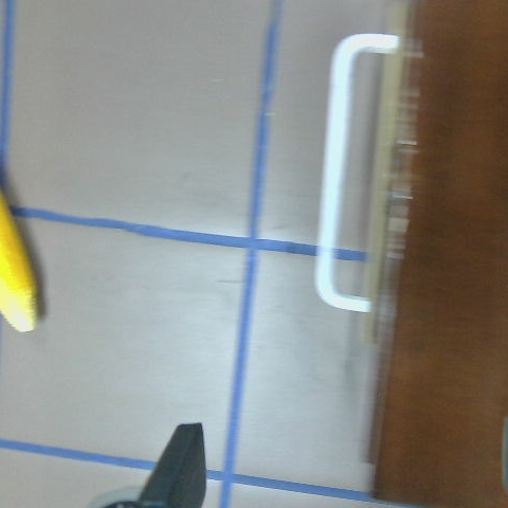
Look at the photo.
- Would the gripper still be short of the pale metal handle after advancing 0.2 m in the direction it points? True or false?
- true
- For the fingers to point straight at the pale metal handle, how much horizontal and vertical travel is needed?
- Before approaching the pale metal handle, the arm must first move 0.031 m to the right and 0.216 m up.
